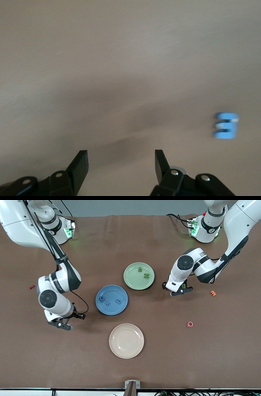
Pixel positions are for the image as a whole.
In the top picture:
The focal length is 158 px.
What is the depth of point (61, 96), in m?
0.208
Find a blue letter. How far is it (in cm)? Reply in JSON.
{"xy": [226, 126], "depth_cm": 21.7}
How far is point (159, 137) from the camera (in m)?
0.222
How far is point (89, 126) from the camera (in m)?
0.216
